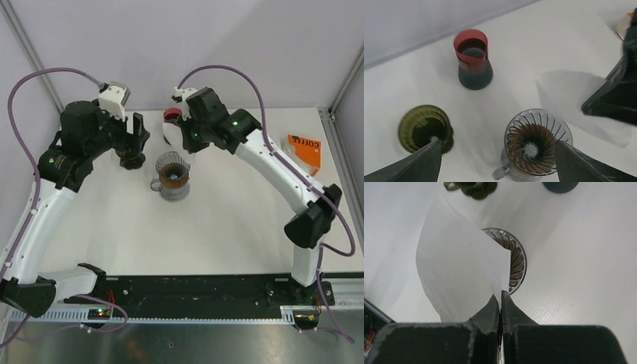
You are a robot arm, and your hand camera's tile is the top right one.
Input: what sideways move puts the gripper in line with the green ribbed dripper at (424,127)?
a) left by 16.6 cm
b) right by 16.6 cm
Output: a
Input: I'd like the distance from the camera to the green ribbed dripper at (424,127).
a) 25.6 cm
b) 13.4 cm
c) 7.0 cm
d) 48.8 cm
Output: d
